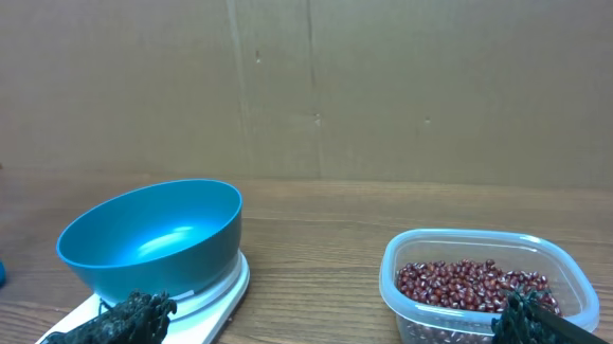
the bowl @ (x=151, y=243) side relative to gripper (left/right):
Left
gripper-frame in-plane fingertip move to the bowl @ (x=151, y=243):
21.5 centimeters to the left / 15.2 centimeters down
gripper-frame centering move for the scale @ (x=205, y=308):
12.5 centimeters to the left / 16.8 centimeters down
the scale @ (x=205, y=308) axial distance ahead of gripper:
17.6 centimeters
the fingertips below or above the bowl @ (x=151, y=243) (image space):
Below
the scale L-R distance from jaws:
12.5 centimeters to the left
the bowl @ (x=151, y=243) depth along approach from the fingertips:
26.0 centimeters
